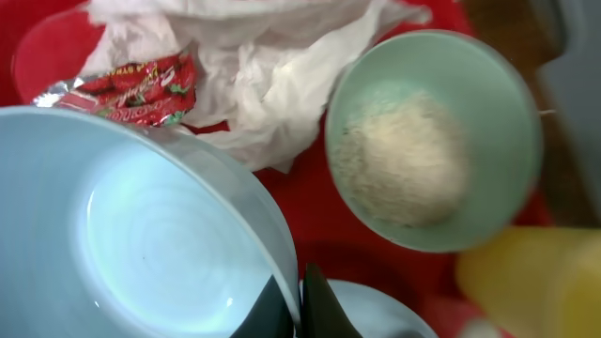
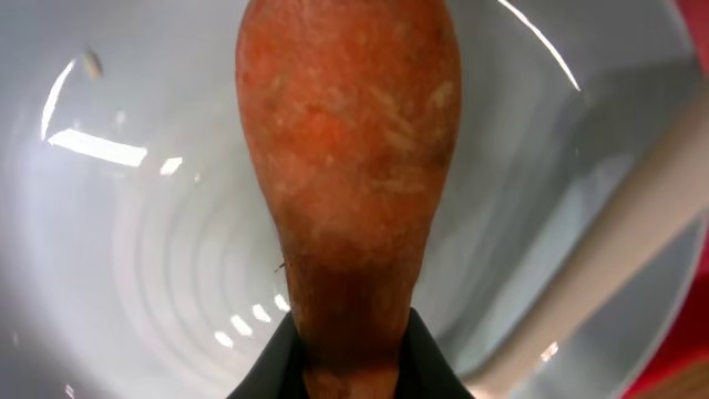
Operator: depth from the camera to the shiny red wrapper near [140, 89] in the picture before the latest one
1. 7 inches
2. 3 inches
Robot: 1
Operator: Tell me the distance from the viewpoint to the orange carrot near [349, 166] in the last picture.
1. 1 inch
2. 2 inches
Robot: 2
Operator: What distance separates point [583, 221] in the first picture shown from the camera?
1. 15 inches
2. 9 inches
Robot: 2
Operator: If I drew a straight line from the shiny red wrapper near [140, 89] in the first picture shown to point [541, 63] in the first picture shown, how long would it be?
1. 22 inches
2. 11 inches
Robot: 2
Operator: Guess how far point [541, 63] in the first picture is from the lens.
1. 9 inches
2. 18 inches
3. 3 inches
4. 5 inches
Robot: 1
